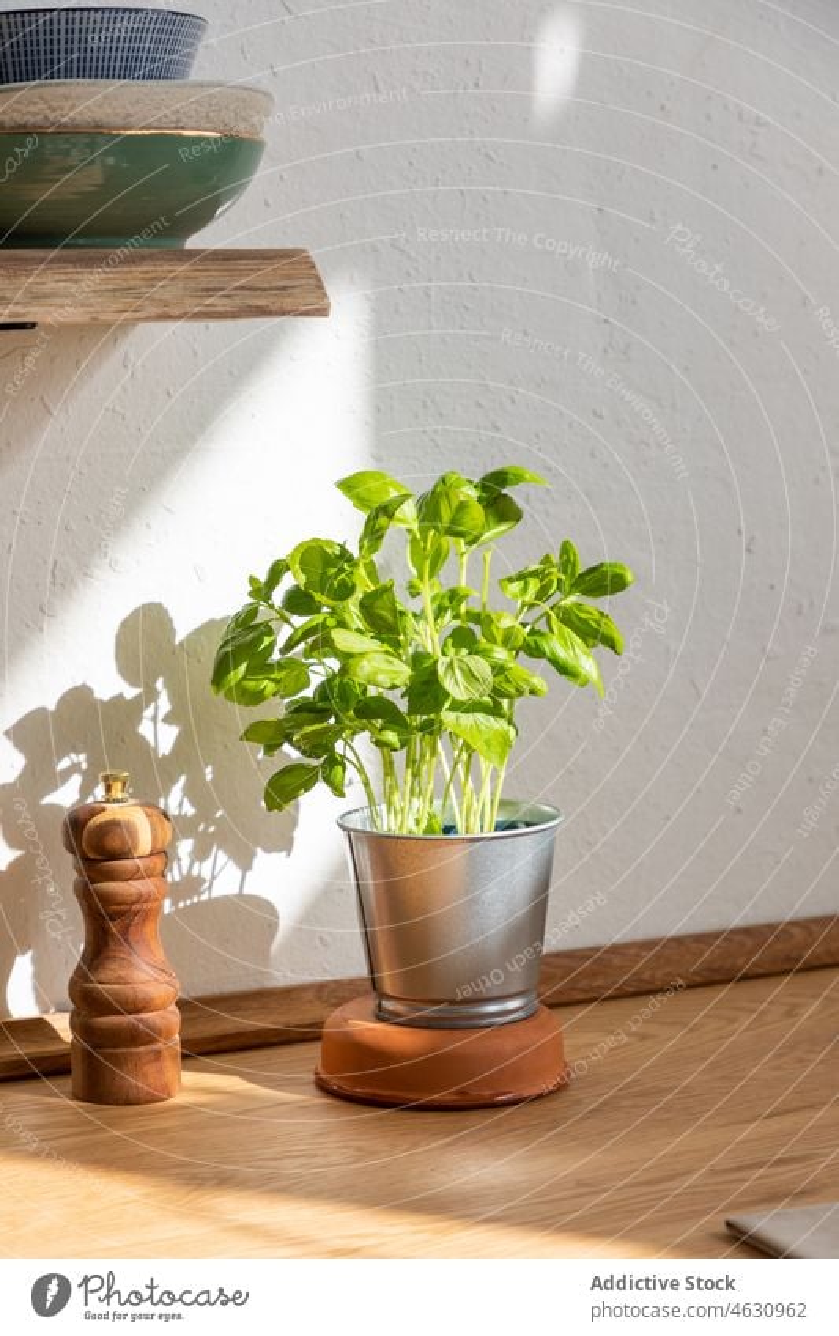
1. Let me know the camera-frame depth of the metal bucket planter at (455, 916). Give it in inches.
62.6 in
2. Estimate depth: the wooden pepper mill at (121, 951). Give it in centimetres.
159.4 cm
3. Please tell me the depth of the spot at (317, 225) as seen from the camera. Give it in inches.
66.9 in
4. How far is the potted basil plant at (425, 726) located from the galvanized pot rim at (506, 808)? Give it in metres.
0.128 m
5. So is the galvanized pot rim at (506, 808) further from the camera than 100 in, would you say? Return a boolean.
false
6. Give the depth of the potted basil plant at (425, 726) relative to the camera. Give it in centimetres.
157.9 cm
